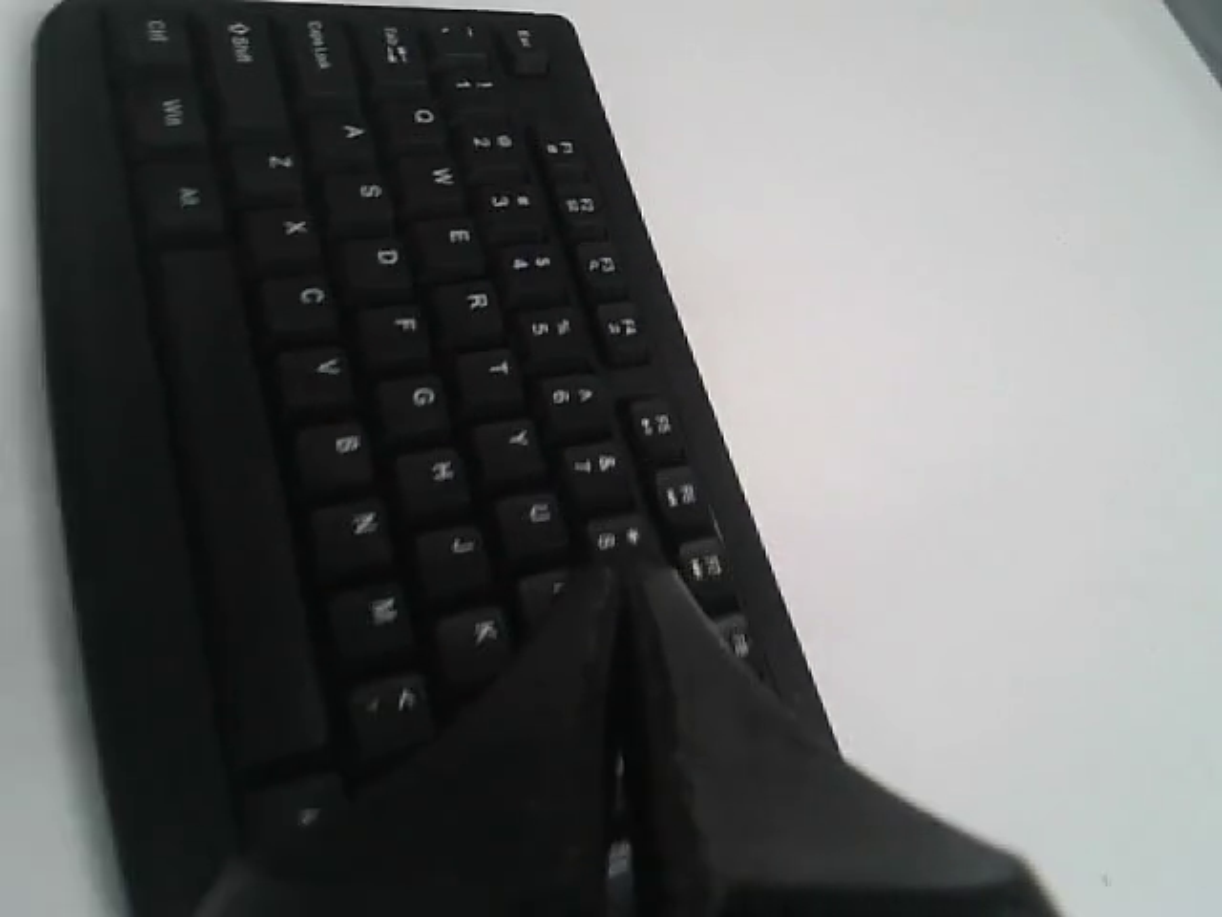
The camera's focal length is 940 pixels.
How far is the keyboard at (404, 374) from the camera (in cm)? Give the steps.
Real size ~ 14.5 cm
Opposite edges: (59, 478), (668, 295)
Size in the image = sqrt((668 - 59)**2 + (478 - 295)**2) = 636 px
Depth = focal length * real size / size in the image = 940 * 14.5 / 636 = 21.4 cm
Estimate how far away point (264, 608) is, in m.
0.183
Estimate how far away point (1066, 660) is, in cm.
27.7
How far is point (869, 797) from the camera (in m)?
0.065
